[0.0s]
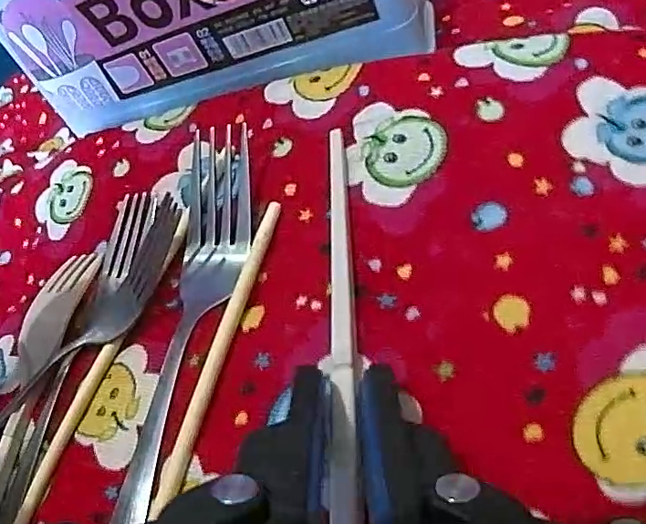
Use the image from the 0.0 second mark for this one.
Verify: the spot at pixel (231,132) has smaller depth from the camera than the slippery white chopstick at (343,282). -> no
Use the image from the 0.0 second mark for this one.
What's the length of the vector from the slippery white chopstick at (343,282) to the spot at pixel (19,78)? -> 42.0 cm
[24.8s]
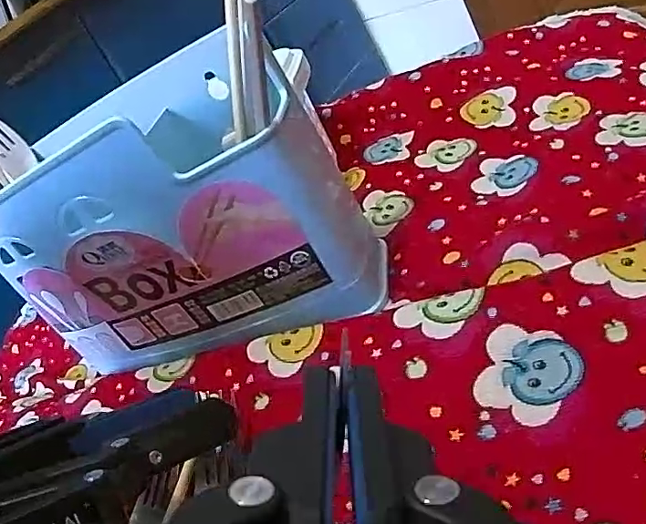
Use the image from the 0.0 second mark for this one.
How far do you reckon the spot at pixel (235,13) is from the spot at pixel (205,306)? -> 11.1 cm
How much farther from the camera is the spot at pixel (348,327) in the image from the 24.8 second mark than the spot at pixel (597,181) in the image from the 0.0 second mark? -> 10.6 cm
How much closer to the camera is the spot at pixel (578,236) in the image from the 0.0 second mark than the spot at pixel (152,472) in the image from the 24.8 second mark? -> 5.3 cm
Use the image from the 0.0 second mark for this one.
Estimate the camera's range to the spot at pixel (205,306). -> 17.2 cm
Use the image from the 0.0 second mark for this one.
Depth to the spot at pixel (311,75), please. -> 20.3 cm
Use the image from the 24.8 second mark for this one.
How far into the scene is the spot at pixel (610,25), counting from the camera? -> 33.8 cm
